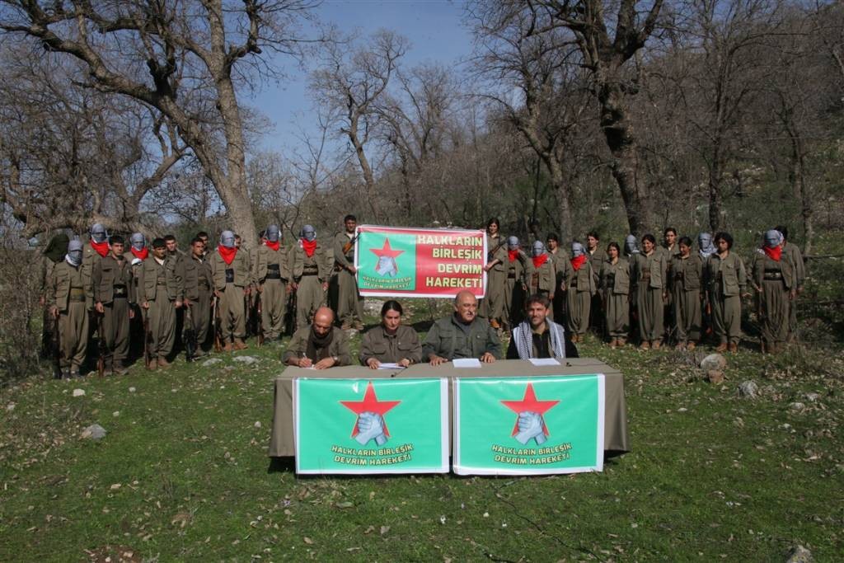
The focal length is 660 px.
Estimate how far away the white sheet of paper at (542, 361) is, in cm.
650.4
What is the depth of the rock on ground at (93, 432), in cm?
762.5
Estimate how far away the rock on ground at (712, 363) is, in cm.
991.4
